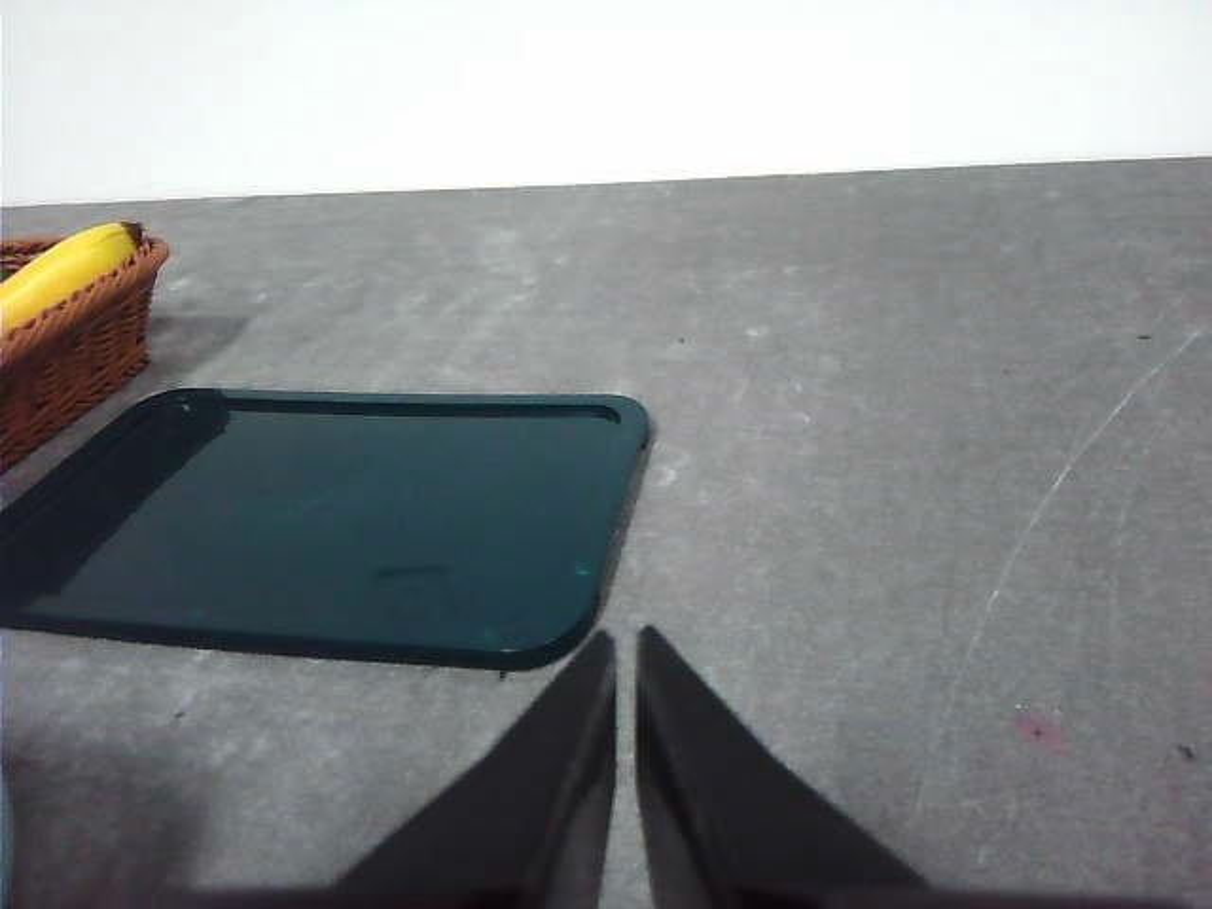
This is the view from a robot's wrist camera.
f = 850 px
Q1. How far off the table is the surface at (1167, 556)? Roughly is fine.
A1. 0 cm

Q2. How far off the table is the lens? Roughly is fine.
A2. 21 cm

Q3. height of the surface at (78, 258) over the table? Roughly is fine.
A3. 7 cm

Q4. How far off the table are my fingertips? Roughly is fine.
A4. 12 cm

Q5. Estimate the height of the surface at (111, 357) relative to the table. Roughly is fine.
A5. 2 cm

